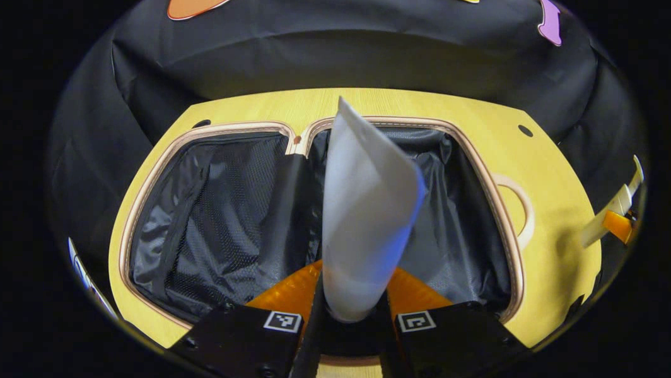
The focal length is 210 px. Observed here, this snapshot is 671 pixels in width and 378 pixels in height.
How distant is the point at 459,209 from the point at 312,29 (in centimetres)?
45.7

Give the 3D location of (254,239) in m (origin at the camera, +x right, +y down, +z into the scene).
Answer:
(-0.079, 0.056, 0.178)

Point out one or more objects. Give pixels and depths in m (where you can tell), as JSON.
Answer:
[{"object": "open suitcase", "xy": [507, 213], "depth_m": 0.147}, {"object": "yellow table", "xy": [557, 245]}, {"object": "white tube", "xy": [365, 219]}]

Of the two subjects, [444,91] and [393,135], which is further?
[444,91]

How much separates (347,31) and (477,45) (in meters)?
0.313

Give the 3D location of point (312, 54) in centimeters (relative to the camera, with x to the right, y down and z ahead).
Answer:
(-5.9, -32.9, 34.1)

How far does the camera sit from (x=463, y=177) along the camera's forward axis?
0.221 m

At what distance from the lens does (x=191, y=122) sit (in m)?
0.382

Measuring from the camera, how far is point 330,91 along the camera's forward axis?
16.51 inches

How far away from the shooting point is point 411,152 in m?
0.276

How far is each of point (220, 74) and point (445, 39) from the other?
0.546 metres

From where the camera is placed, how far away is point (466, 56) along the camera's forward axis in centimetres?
29.4

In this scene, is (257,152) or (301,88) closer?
(257,152)

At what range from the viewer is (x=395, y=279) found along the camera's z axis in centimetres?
10.9

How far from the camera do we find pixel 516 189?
0.248 metres

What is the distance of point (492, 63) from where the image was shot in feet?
0.936

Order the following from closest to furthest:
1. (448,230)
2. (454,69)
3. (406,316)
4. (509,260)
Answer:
(406,316)
(509,260)
(448,230)
(454,69)

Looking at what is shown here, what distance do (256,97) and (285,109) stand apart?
122 millimetres
